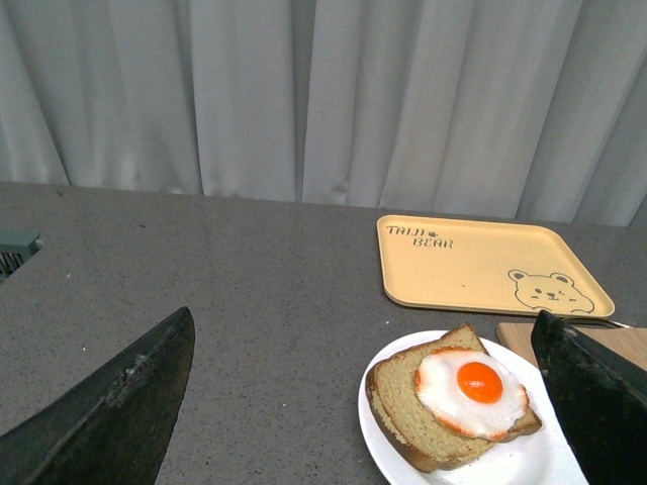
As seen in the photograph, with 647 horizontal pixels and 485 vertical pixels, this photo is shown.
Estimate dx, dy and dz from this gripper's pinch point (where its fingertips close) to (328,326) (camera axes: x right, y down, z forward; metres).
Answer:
(-0.004, 0.076, 0.387)

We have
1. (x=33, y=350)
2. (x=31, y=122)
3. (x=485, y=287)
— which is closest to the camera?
(x=33, y=350)

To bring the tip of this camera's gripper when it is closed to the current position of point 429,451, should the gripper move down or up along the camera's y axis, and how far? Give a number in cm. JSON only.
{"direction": "down", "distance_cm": 13.8}

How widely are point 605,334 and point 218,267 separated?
1.668 ft

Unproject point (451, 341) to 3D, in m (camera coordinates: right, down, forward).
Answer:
(0.119, 0.086, 0.374)

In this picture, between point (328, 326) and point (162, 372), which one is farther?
point (328, 326)

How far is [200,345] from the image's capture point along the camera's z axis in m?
0.453

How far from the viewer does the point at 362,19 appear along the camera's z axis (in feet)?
1.908

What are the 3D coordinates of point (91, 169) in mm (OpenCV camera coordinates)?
(-437, -150, 756)

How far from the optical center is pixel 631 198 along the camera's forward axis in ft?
2.395

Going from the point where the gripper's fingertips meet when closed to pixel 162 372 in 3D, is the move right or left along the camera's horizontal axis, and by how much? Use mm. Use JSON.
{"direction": "left", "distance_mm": 42}

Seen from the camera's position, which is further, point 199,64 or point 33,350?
point 199,64

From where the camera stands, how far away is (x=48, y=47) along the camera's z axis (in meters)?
0.633

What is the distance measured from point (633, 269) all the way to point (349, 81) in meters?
0.540

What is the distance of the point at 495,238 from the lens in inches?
27.04

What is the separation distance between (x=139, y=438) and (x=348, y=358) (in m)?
0.389

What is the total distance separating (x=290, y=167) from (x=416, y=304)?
0.341 meters

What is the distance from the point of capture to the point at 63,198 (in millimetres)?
734

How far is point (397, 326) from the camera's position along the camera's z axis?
49.5 centimetres

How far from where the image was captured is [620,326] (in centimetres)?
51.9

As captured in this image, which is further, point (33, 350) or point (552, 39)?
point (552, 39)

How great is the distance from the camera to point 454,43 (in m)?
0.586

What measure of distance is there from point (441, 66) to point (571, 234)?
0.386 m

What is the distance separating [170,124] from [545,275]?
655 mm

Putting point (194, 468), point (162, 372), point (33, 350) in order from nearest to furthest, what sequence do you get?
point (162, 372) < point (194, 468) < point (33, 350)

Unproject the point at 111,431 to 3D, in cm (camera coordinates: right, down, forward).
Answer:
(-3.5, 3.0, 6.6)

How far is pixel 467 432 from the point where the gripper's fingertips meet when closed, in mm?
272
